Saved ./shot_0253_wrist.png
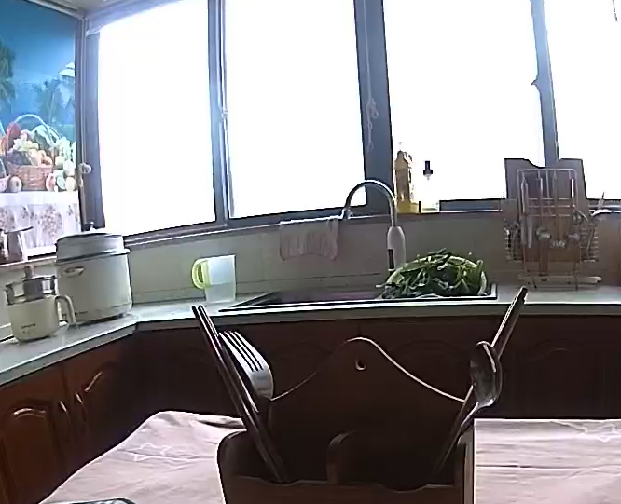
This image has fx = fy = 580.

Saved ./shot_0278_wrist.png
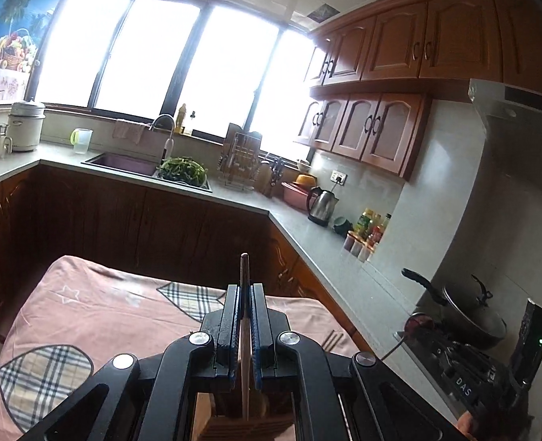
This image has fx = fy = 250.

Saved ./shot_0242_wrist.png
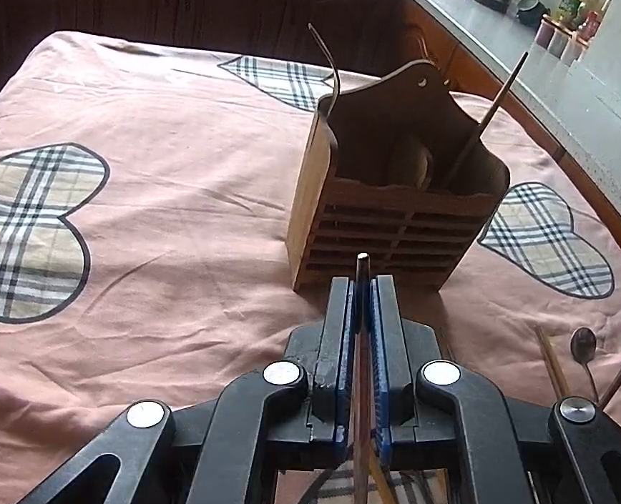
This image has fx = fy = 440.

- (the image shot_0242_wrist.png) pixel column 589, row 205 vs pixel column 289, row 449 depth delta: 0.5 m
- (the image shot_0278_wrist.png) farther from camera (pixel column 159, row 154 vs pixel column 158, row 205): Pixel column 159, row 154
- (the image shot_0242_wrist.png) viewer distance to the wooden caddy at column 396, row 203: 0.3 m
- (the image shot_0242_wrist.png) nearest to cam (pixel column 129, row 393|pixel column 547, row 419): Pixel column 547, row 419
